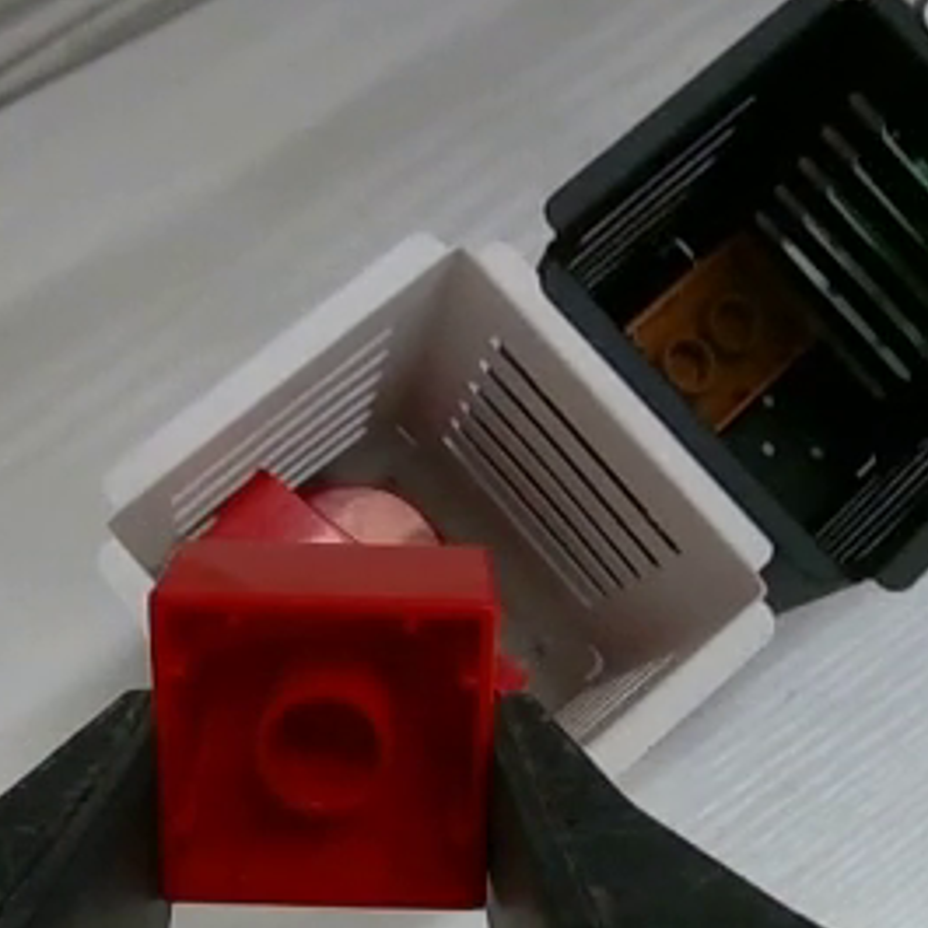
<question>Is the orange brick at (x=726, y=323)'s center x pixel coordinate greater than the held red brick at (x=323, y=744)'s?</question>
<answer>yes</answer>
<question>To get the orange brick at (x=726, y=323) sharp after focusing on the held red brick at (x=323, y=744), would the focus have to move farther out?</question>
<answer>yes</answer>
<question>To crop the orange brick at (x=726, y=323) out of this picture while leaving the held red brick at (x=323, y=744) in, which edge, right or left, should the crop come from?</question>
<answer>right</answer>
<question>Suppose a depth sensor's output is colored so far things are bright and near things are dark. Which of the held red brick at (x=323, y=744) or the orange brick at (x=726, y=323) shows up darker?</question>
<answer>the held red brick</answer>
